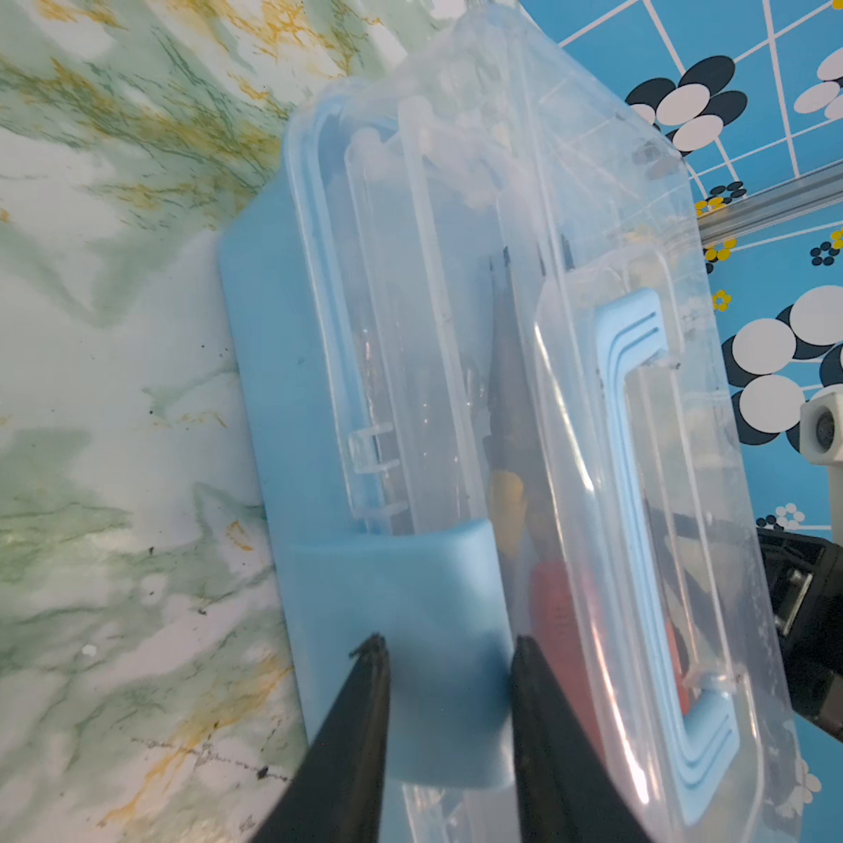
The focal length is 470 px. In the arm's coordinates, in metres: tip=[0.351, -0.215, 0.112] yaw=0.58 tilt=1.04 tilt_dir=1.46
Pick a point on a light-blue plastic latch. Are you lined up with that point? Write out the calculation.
Light-blue plastic latch: at (636, 326)
Where the gripper would land if lowered straight down: (444, 663)
Error right in the image ≈ 0.052 m
Error up in the image ≈ 0.075 m
Image right, in the arm's axes = (cos(yaw), sin(yaw)) = (cos(0.58), sin(0.58)) = (0.836, 0.548)
Image up, in the arm's axes = (-sin(yaw), cos(yaw)) = (-0.548, 0.836)
Move = error right * image right + error up * image up = 0.052 * (0.836, 0.548) + 0.075 * (-0.548, 0.836) = (0.002, 0.091) m
New position = tip + move = (0.351, -0.215) + (0.002, 0.091) = (0.353, -0.124) m
Length of the move = sqrt(0.002^2 + 0.091^2) = 0.091 m
Lined up (within 0.02 m)? 0.091 >= 0.02, so no
